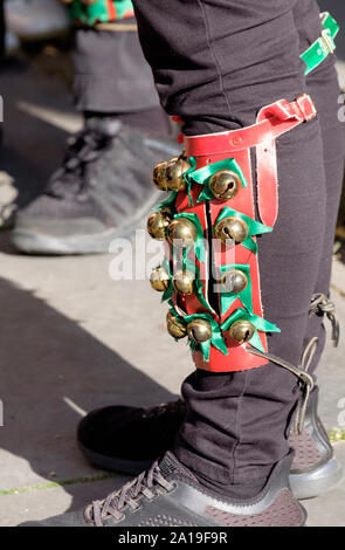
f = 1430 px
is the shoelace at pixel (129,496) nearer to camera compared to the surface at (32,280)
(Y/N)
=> Y
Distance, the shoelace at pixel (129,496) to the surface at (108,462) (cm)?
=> The surface at (108,462) lies at a distance from the shoelace at pixel (129,496) of about 14.5 centimeters.
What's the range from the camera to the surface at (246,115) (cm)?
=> The surface at (246,115) lies at roughly 126.2 centimeters from the camera.
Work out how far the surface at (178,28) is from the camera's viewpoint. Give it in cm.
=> Looking through the camera, the surface at (178,28) is about 124.6 centimeters away.
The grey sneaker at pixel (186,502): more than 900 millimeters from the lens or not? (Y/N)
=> Y
